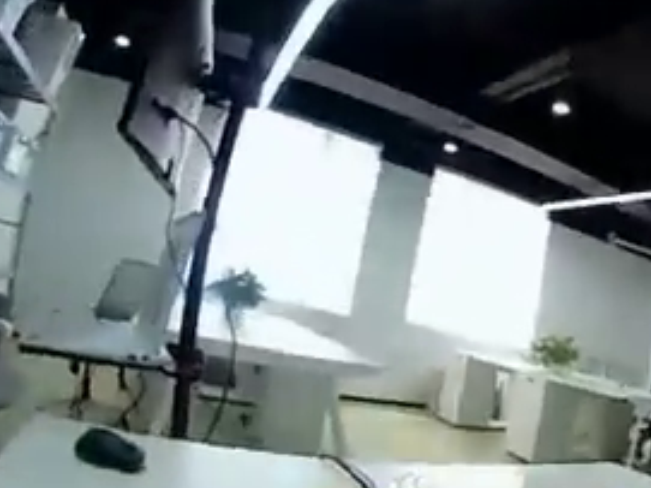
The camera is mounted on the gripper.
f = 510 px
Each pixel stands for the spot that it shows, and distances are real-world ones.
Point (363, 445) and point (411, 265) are 2.36 m apart.
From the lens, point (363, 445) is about 3.38 m away.
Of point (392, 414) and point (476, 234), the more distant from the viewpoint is point (476, 234).
